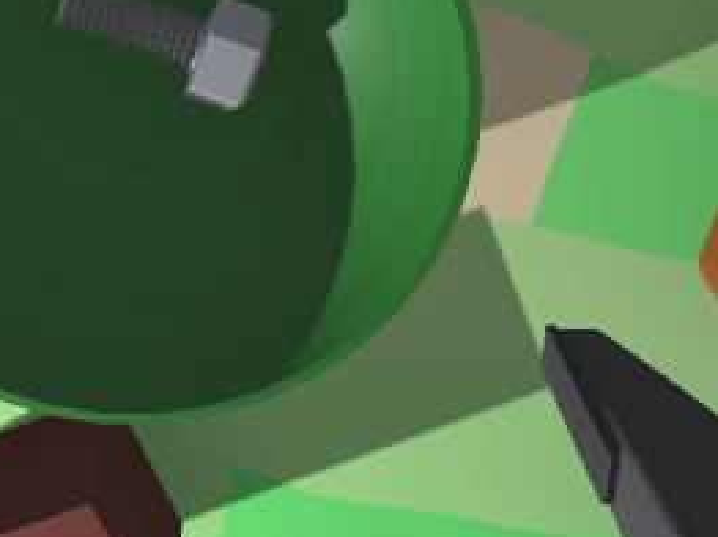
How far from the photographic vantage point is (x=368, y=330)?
0.931ft

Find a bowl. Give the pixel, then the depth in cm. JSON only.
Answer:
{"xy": [86, 146], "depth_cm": 31.4}

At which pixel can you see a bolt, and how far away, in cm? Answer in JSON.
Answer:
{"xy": [206, 45], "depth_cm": 27.8}

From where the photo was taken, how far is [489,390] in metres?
0.366

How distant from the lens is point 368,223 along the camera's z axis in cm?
29.7

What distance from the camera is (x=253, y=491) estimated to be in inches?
14.81

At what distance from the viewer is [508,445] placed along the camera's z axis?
37.6 cm

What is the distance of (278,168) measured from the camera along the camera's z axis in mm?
315

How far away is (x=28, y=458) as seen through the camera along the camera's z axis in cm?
33.9
